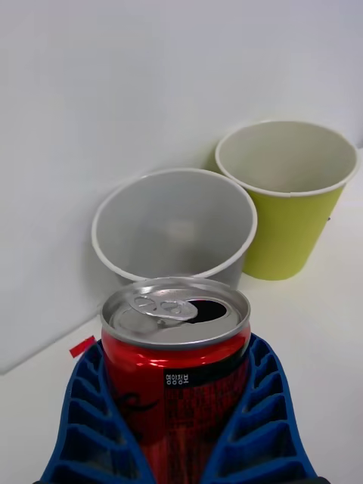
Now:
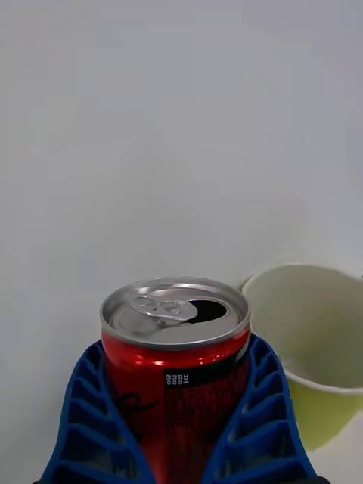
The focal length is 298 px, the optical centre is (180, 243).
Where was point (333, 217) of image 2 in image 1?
[305, 76]
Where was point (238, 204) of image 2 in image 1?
[211, 50]
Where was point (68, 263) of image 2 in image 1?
[65, 91]
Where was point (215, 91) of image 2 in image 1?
out of view
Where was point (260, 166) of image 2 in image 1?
[229, 9]
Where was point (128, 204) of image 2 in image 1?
[110, 37]
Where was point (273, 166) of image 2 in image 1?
[242, 11]
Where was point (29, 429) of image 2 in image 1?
[53, 251]
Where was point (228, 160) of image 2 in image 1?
out of view
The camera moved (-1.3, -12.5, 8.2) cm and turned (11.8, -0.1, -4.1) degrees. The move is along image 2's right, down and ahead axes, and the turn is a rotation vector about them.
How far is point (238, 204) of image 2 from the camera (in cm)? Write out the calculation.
Same point in image 1: (211, 50)
Lens distortion: small
Without the rotation = (211, 50) rotated by (-11.8, 0.1, 4.1) degrees = (219, 130)
Parallax in y = 130 - 204 = -74 px
Pixels from centre = 130 - 243 = -113 px
Depth = (focal length × move down - pixels from centre × move ahead) / parallax = (298 × (-12.5) - (-113) × 8.2) / (-74) = (-3725 - (-926.6)) / (-74) = -2798.4 / (-74) = 37.8 cm
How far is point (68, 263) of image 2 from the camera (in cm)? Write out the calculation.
Same point in image 1: (65, 91)
Lens distortion: small
Without the rotation = (65, 91) rotated by (-11.8, 0.1, 4.1) degrees = (83, 155)
Parallax in y = 155 - 263 = -108 px
Pixels from centre = 155 - 243 = -88 px
Depth = (focal length × move down - pixels from centre × move ahead) / parallax = (298 × (-12.5) - (-88) × 8.2) / (-108) = (-3725 - (-721.6)) / (-108) = -3003.4 / (-108) = 27.8 cm
